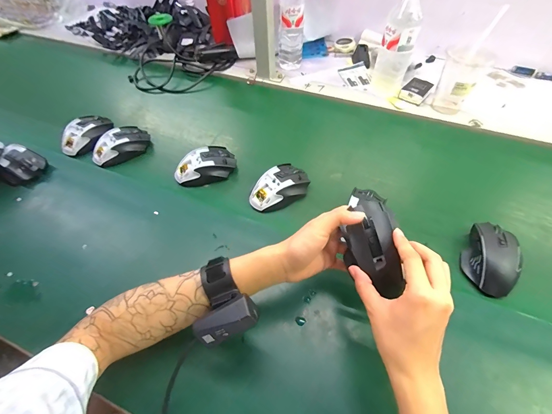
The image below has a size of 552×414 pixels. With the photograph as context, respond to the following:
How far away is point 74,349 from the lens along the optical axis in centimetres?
29.8

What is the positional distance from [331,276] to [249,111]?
51.6 cm

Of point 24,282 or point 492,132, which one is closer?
point 24,282

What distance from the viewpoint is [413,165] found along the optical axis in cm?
83.8

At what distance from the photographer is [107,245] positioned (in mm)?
484

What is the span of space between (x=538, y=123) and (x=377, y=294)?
2.056 ft

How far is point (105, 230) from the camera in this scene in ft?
1.627

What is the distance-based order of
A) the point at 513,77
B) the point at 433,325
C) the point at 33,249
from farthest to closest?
the point at 513,77
the point at 33,249
the point at 433,325

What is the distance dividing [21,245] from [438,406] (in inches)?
24.31

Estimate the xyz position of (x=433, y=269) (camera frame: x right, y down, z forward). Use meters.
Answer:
(0.158, 0.063, 0.290)

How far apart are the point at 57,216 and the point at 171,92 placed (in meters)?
0.415

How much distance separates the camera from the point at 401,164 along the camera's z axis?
2.793 feet

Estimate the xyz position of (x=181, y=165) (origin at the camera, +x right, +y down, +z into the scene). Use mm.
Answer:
(-180, -79, 554)

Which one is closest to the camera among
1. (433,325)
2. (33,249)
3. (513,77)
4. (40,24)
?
(433,325)

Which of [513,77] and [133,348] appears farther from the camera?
[513,77]

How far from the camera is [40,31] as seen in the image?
3.266 ft

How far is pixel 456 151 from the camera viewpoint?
0.768m

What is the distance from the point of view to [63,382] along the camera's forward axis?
265 millimetres

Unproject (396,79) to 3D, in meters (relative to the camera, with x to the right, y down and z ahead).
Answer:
(0.274, -0.290, 0.660)

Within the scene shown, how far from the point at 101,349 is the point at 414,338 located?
321 mm

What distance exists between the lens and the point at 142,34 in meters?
0.866

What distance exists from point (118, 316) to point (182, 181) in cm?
28.0
